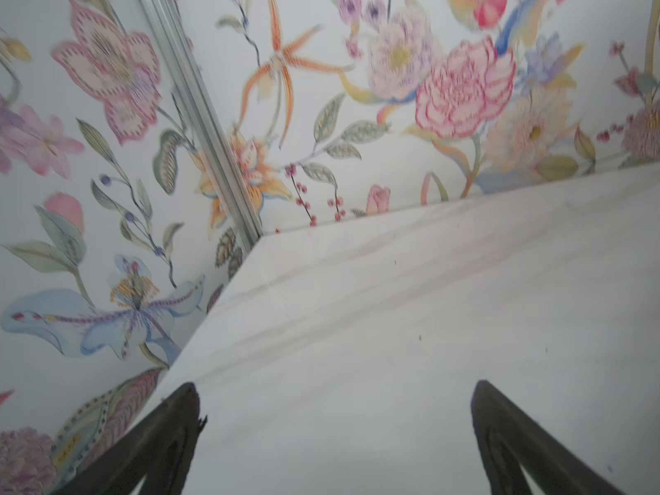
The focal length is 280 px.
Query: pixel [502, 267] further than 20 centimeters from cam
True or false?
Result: True
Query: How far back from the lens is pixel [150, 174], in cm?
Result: 40.6 centimeters
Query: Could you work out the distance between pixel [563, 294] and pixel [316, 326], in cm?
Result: 24.9 centimeters
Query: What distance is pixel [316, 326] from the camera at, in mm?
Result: 317 millimeters
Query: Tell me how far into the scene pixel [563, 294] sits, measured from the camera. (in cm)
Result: 26.2 centimeters
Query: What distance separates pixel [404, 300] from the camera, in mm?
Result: 313 millimeters
